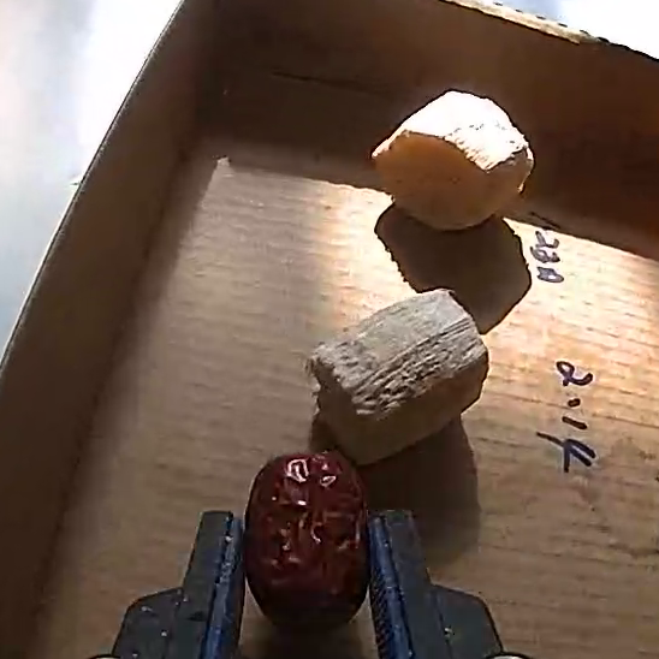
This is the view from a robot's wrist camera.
Which way, right or left in the image, would the dark red date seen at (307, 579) be shoved if the pale chunk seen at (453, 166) were pushed straight into it?
a. left
b. right
-> a
If the arm swaps the places of the pale chunk and the dark red date, which way does the pale chunk travel in the image, left or right?
a. right
b. left
-> b
